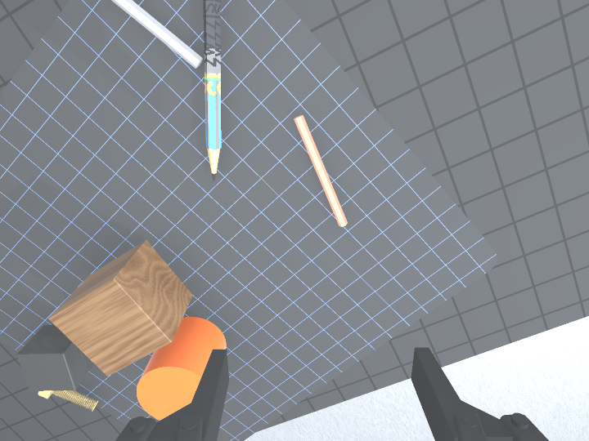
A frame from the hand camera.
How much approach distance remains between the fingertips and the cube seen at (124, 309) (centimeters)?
5.7
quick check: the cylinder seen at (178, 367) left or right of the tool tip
left
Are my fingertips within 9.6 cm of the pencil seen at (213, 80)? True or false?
false
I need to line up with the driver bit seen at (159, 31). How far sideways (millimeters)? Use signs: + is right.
-77
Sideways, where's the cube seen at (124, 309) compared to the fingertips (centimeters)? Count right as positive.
-10.0
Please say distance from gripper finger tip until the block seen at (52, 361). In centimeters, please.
19.0
